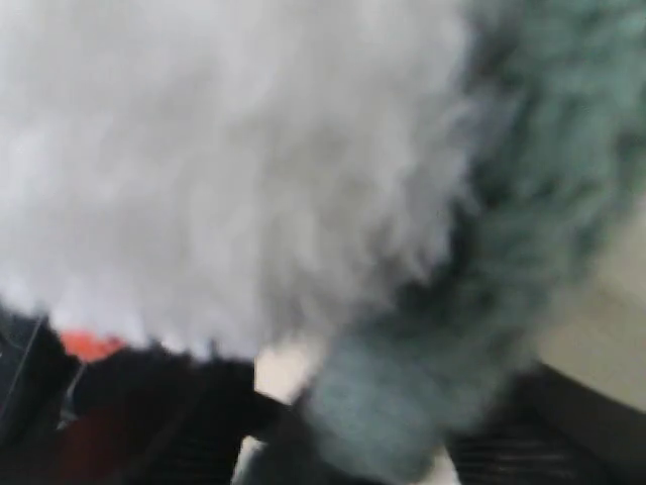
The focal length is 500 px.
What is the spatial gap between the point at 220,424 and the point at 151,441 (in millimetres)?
27

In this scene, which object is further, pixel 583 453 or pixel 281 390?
pixel 281 390

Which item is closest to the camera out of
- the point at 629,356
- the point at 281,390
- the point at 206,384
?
the point at 206,384

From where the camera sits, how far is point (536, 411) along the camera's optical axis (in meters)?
0.07

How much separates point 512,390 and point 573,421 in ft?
0.04

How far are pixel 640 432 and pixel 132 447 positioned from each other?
2.42 inches

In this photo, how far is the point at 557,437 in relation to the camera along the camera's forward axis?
60 millimetres

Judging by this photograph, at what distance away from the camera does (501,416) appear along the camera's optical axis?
74mm

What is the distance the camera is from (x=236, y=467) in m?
0.10

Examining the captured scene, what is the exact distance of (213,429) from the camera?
0.270 ft

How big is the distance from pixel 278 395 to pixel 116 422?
0.608 ft

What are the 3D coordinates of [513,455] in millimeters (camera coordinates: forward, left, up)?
(70, -27, -32)

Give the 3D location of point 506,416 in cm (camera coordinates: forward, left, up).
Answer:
(7.2, -2.7, -2.8)

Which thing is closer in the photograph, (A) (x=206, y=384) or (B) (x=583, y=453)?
(B) (x=583, y=453)

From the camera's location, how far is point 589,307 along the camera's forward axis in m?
0.14

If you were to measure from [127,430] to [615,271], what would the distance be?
13.2 cm

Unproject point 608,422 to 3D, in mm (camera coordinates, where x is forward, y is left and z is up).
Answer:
(64, -37, -26)

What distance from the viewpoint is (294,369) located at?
237 mm

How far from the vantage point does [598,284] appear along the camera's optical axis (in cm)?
14.3

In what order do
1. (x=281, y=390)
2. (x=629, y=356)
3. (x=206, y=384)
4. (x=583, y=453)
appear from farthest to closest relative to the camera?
(x=281, y=390), (x=629, y=356), (x=206, y=384), (x=583, y=453)

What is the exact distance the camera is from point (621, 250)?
14.0 cm
